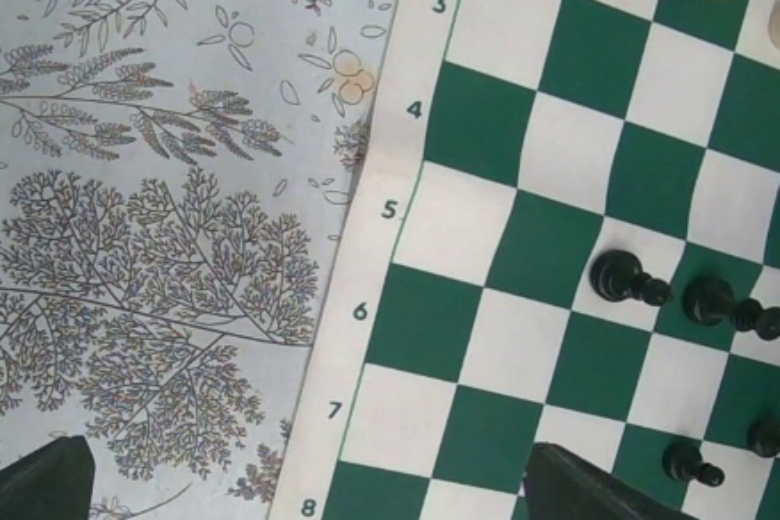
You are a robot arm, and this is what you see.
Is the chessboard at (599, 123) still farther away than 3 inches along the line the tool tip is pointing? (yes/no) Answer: Yes
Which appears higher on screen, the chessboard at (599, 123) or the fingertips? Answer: The chessboard at (599, 123)
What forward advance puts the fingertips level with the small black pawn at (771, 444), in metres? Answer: 0.091 metres
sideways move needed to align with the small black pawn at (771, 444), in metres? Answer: 0.185 metres to the right
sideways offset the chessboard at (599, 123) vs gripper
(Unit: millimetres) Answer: 104 millimetres to the right
